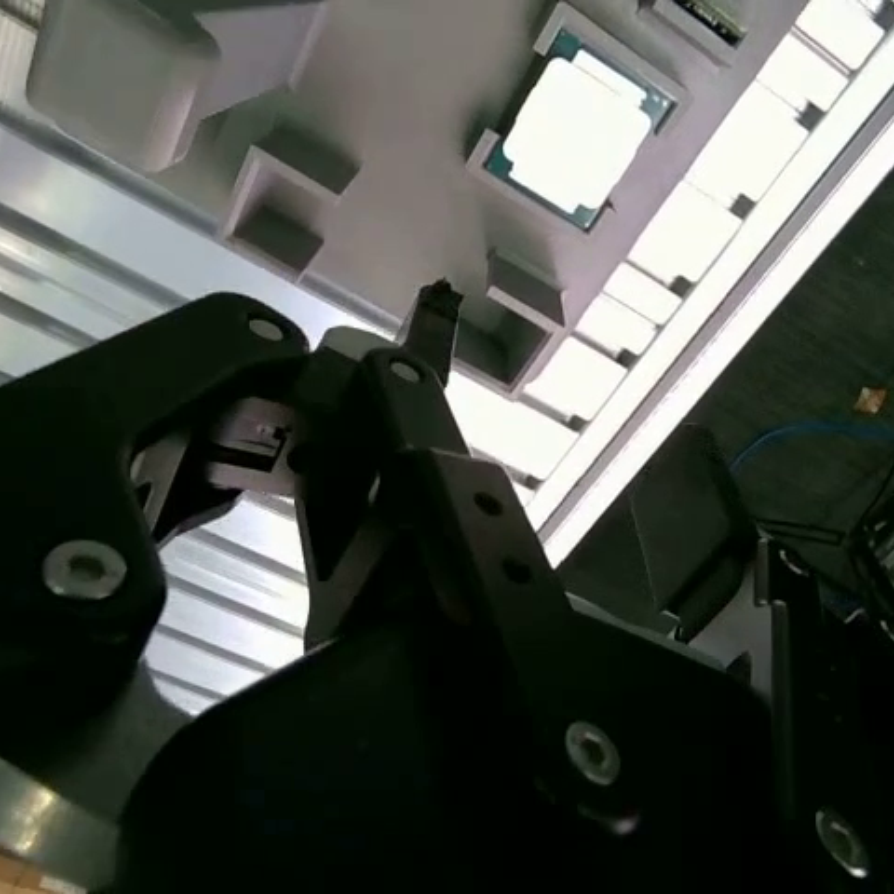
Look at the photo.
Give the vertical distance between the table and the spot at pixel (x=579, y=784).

Roughly 0.265m.

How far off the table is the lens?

Roughly 0.302m.

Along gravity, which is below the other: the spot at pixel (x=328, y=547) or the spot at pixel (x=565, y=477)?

The spot at pixel (x=565, y=477).

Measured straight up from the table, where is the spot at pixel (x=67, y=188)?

Roughly 0.000m.

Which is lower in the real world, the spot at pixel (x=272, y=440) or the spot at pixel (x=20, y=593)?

The spot at pixel (x=272, y=440).

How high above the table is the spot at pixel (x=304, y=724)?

Roughly 0.262m.

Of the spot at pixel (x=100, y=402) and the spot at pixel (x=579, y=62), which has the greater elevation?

The spot at pixel (x=100, y=402).

